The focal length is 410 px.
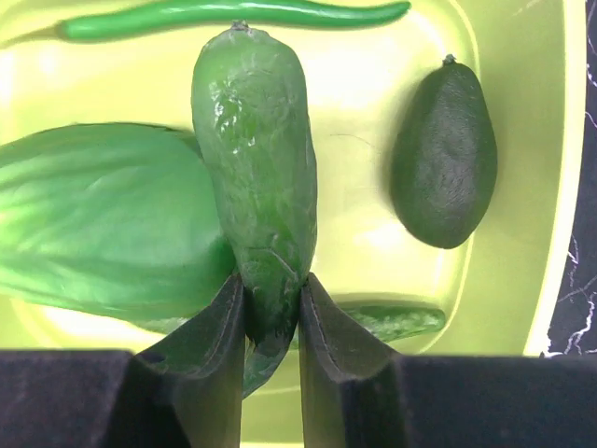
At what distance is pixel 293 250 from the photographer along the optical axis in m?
0.12

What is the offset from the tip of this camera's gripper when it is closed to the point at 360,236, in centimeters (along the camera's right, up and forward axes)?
(5.1, 1.2, 12.7)

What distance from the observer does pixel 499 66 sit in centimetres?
21.6

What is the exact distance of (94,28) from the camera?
235mm

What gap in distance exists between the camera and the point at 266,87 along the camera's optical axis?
3.58 inches

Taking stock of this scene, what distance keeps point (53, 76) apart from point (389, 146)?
22.2cm

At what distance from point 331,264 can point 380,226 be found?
0.138 feet

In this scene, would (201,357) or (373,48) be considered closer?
(201,357)

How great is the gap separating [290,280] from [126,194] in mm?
84

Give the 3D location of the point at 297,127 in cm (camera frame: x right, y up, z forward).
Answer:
(0.0, 2.3, 9.8)

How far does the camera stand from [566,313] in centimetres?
29.0

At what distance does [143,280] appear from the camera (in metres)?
0.16

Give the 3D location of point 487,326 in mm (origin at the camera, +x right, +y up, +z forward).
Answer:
(113, -61, 245)

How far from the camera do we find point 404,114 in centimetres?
25.6

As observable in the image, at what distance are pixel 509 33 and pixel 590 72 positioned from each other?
86 millimetres

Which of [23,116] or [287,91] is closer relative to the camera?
[287,91]

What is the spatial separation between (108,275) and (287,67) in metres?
0.12

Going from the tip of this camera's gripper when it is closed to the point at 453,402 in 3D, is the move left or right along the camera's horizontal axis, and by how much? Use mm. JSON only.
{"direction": "right", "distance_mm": 21}

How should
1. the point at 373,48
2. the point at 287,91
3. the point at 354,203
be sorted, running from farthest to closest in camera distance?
the point at 354,203 → the point at 373,48 → the point at 287,91

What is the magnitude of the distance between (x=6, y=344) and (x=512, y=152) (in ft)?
1.12

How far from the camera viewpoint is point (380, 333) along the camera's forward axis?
0.876ft

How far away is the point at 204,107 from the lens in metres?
0.09

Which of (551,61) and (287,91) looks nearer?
(287,91)

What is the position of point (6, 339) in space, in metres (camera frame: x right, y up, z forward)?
(-0.204, -0.081, 0.270)

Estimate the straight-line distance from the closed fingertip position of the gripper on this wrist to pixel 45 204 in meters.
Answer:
0.10

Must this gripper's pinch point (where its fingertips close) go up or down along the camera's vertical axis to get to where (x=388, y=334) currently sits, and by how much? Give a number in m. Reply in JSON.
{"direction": "down", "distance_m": 0.052}

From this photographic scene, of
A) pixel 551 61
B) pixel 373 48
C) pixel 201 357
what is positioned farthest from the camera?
pixel 373 48
